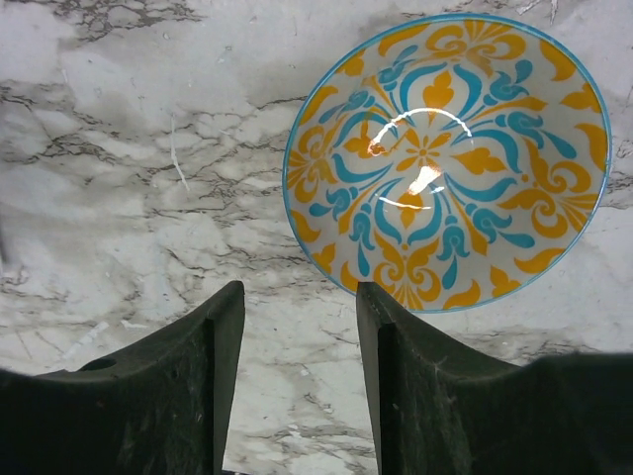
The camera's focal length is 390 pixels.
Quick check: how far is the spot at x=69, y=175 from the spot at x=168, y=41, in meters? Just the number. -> 0.101
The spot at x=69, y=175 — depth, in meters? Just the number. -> 0.222
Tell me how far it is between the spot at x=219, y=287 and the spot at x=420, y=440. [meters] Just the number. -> 0.205
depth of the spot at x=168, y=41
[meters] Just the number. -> 0.181
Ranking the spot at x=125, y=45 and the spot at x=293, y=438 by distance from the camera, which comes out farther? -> spot at x=293, y=438
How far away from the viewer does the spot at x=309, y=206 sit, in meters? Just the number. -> 0.166
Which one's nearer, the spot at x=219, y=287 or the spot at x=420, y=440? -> spot at x=420, y=440
